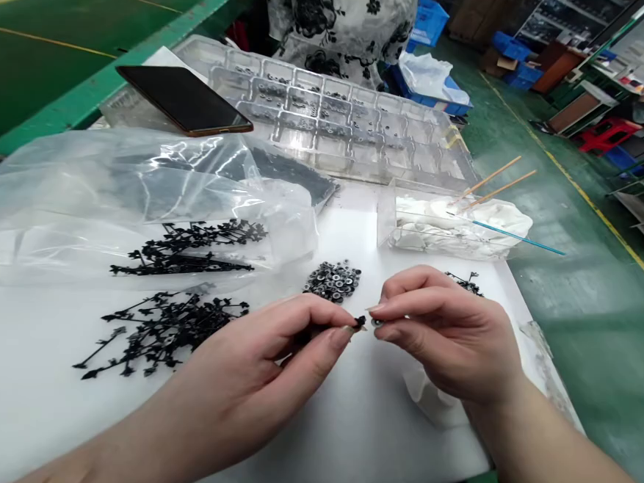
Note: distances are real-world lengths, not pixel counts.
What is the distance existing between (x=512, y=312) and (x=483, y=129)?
3154 mm

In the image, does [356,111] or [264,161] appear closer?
[264,161]

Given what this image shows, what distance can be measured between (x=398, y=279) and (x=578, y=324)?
84.66 inches

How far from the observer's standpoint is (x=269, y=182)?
288 millimetres

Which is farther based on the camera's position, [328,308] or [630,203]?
[630,203]

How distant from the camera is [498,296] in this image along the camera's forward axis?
27.3 centimetres

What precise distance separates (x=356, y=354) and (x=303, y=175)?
0.922 ft

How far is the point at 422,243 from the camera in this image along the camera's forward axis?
0.925ft

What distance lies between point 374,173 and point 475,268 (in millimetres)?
255

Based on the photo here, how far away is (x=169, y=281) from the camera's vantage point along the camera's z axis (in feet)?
0.797

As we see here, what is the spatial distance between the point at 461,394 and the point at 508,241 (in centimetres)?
25.9

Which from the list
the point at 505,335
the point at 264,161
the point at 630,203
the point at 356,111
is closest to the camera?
the point at 505,335

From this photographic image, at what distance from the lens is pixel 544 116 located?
9.156 feet

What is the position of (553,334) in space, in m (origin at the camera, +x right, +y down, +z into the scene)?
(1.437, 0.773, 1.139)

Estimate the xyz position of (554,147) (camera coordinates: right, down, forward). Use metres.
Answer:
(3.176, -1.733, 2.616)

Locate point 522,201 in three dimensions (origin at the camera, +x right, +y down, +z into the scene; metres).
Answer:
(1.969, -0.528, 1.928)

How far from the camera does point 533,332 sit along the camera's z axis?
0.855 ft

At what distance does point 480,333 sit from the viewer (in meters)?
0.120

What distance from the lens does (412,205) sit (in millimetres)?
316

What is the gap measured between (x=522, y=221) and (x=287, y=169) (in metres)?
0.333

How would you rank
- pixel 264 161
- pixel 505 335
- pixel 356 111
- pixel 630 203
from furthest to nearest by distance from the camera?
pixel 630 203 > pixel 356 111 > pixel 264 161 > pixel 505 335

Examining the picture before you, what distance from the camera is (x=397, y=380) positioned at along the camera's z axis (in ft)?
0.659
